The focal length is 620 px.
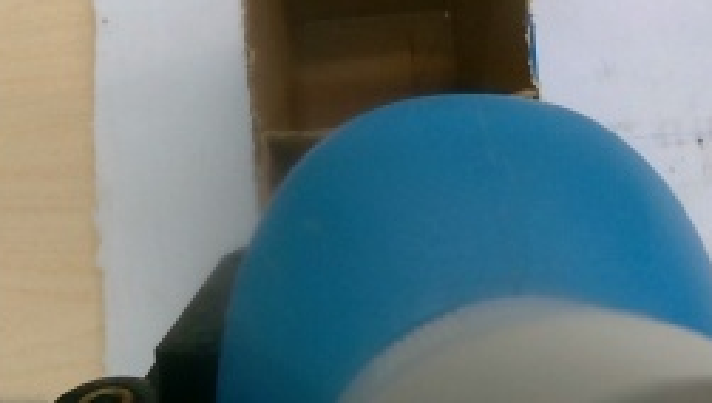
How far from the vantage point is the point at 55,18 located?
40.8 centimetres

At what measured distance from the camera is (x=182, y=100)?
39.1 centimetres

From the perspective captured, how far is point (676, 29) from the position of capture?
1.240ft

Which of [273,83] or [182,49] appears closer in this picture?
[273,83]

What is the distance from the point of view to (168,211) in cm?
38.6

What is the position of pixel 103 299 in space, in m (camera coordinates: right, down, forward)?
(-0.158, 0.062, 0.390)

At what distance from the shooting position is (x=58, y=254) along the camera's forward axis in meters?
0.40

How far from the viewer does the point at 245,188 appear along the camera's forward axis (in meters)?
0.39

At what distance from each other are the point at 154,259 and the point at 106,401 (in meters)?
0.32

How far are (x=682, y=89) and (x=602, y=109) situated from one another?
2.02 inches

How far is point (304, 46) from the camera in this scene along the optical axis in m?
0.38

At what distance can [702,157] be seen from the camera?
37.1 cm

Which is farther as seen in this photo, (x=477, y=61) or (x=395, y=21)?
(x=395, y=21)

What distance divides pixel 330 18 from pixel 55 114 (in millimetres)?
186

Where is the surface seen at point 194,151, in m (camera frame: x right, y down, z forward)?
(-0.099, -0.030, 0.388)

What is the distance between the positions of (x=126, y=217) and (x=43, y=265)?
0.214 feet

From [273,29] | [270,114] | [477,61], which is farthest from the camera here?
[477,61]

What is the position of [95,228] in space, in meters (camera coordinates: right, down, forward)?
(-0.164, 0.018, 0.396)

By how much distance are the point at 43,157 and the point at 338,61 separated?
0.649ft

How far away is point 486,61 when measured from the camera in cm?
28.9

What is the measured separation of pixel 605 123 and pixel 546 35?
0.07 meters

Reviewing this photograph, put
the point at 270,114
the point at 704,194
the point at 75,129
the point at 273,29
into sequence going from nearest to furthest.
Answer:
the point at 270,114, the point at 273,29, the point at 704,194, the point at 75,129

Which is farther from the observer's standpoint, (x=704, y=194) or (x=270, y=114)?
(x=704, y=194)
